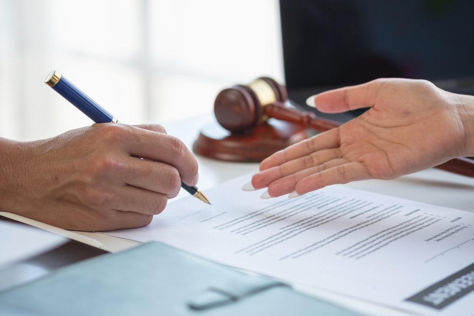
From the camera's point of view, is the pen at <97, 113> more than 80 cm away? Nope.
From the camera's point of view, is the wooden sound block more than 160 cm away? Nope.
From the camera's point of view, is the gavel at <261, 107> more than 90 cm away? Nope.
From the camera's point of view, is the spot at pixel <82, 170> more than 30 cm away? Yep.
From the camera's point of view, is the spot at pixel <107, 215> more than 30 cm away? Yep.
From the camera's point of view, is the spot at pixel <402, 96> more than 97 cm away? Nope.
Guess how far the spot at pixel <336, 152> is from the lens. Tell me briefly. About 62.3 cm from the camera.
Measure the straight-line distance from the pen at <97, 113> to the gavel at <261, 107>. Answer in a sentence. My estimate is 21.1 cm.
